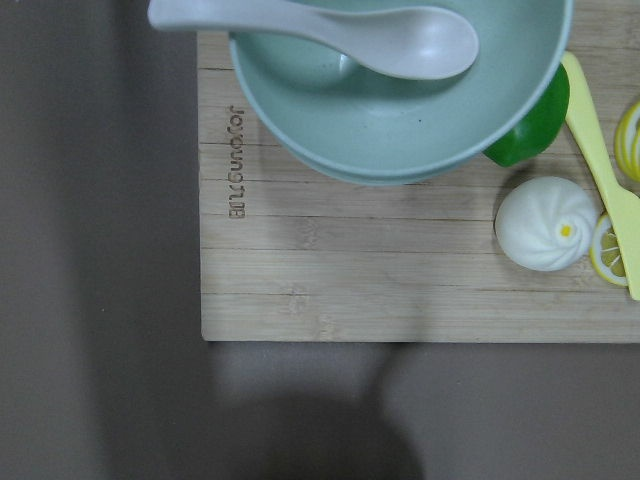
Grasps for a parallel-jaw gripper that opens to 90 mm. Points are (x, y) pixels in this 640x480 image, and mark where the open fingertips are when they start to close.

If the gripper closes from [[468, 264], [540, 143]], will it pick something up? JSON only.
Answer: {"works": false, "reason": "slips"}

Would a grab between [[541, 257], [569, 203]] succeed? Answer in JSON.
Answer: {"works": false, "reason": "too_narrow"}

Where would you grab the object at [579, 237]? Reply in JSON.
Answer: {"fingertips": [[517, 281], [554, 159]]}

